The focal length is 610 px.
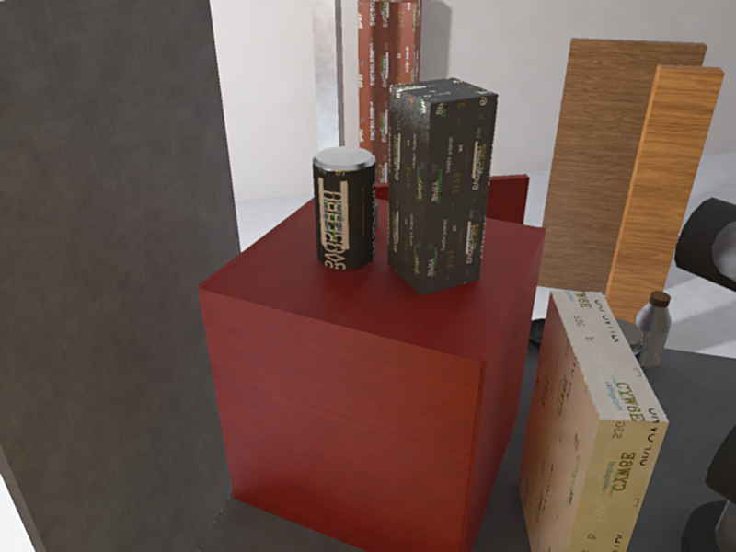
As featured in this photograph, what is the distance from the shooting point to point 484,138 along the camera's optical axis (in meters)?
0.57

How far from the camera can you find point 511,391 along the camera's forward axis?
790mm

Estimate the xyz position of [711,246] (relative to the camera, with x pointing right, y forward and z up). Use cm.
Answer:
(44.3, 79.2, 3.9)

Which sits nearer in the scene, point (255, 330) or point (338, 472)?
point (255, 330)

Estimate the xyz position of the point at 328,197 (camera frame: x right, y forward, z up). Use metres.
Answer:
(-0.040, 0.630, 0.081)

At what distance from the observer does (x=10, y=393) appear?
27.45 inches

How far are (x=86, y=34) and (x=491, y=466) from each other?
0.72 metres

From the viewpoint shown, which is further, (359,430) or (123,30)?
(123,30)

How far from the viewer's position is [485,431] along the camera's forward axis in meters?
0.63

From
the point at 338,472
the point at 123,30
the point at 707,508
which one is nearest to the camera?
the point at 338,472

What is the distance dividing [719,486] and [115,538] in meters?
0.83

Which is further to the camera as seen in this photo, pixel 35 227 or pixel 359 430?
pixel 35 227

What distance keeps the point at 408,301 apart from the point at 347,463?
20.1cm

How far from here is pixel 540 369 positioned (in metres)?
0.71

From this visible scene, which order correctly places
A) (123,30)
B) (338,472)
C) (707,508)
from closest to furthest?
(338,472), (707,508), (123,30)

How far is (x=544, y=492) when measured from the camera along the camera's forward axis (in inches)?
27.00

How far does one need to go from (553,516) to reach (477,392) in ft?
0.65

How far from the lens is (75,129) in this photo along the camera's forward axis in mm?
744

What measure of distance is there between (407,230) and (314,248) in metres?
0.14

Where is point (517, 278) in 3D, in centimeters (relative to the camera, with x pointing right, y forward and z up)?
(16.1, 65.9, -0.2)

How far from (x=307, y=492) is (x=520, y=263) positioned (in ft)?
1.21

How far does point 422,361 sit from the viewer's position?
0.56 meters

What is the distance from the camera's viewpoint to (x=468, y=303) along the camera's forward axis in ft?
2.03
